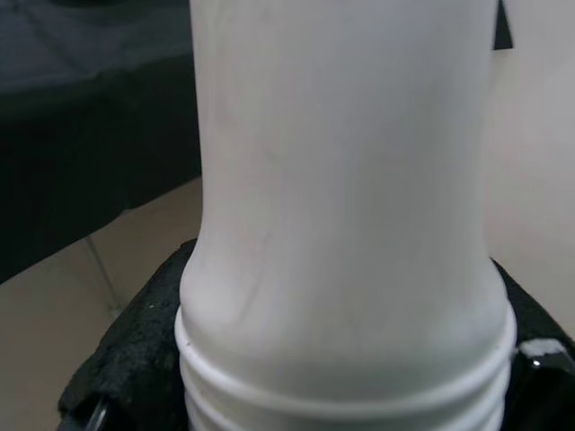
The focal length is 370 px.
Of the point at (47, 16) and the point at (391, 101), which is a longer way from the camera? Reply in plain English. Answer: Comparing the point at (391, 101) and the point at (47, 16), the more distant object is the point at (47, 16).
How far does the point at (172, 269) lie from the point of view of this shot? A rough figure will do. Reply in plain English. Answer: The image puts the point at (172, 269) at a depth of 0.07 m.
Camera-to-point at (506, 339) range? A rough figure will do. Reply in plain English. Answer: The distance from the camera to the point at (506, 339) is 0.06 m.
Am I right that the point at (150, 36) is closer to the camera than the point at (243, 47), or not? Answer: Nope.
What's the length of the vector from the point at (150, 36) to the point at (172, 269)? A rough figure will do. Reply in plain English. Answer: Going straight from the point at (150, 36) to the point at (172, 269) covers 0.24 m.
